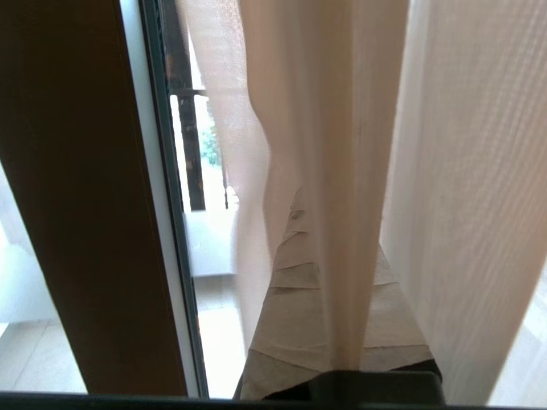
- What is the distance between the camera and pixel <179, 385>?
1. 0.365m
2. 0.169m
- 1
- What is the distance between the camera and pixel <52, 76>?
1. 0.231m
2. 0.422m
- 1
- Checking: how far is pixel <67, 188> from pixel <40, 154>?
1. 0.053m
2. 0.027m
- 2
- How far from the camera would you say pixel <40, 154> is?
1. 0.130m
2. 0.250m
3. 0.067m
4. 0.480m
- 2
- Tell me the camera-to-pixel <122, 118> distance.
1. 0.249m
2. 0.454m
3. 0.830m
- 1
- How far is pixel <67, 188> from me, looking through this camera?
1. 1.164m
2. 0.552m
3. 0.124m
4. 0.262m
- 4
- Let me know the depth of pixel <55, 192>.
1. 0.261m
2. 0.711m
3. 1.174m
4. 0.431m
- 1
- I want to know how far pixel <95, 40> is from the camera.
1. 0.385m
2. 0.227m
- 2
